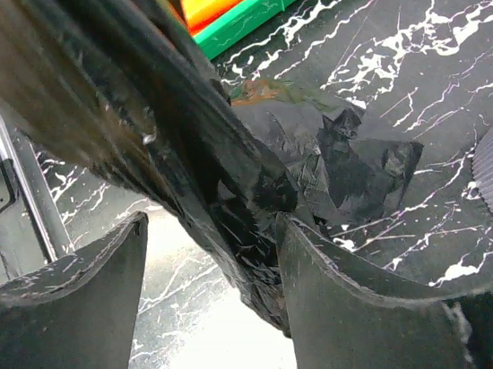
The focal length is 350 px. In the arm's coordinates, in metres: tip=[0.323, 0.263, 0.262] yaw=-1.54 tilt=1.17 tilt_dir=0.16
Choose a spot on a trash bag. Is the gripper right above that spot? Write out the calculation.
Trash bag: at (107, 81)
Going straight down, the gripper lands at: (212, 222)
Offset right in the image ≈ -0.007 m
Offset up in the image ≈ 0.028 m
Image right, in the arm's axes = (cos(yaw), sin(yaw)) = (cos(-1.54), sin(-1.54)) = (0.031, -1.000)
Image up, in the arm's axes = (-sin(yaw), cos(yaw)) = (1.000, 0.031)
Move = offset right × image right + offset up × image up = -0.007 × (0.031, -1.000) + 0.028 × (1.000, 0.031) = (0.028, 0.008) m
New position = tip + move = (0.323, 0.263) + (0.028, 0.008) = (0.351, 0.271) m
Length of the move = √(0.028² + 0.008²) = 0.029 m
Lined up (within 0.02 m)? 0.029 ≥ 0.02, so no
